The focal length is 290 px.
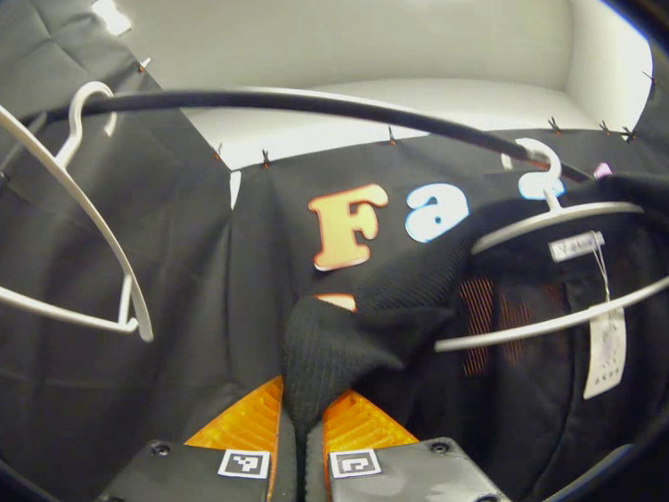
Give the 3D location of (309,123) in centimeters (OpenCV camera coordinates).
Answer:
(-10.1, -66.4, 118.7)

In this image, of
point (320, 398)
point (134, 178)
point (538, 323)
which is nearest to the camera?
point (320, 398)

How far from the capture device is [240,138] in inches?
48.82

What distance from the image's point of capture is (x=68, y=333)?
34.8 cm

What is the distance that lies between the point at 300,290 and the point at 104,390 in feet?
2.06

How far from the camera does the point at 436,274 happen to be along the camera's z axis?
0.16 metres

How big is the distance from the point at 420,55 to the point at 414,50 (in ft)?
0.16

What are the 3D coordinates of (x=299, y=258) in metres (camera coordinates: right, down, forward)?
(-0.108, 0.026, 0.886)

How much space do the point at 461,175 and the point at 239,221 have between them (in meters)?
0.81

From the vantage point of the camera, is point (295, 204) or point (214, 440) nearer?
point (214, 440)

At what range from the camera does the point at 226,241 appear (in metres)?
0.98

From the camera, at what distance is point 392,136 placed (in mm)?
983

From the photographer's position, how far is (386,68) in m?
1.33

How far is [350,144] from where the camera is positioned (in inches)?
41.00

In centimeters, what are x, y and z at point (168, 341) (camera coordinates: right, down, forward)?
(-42.3, 27.3, 61.7)

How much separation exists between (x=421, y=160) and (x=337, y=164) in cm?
30.7

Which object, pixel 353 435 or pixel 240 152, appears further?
pixel 240 152

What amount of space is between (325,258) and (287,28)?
1.39 m

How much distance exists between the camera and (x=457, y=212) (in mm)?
801

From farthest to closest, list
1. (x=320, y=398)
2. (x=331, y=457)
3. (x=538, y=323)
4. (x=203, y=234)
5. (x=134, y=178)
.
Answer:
(x=203, y=234), (x=134, y=178), (x=538, y=323), (x=320, y=398), (x=331, y=457)

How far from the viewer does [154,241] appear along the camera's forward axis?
2.140 feet

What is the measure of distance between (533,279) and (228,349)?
0.86m
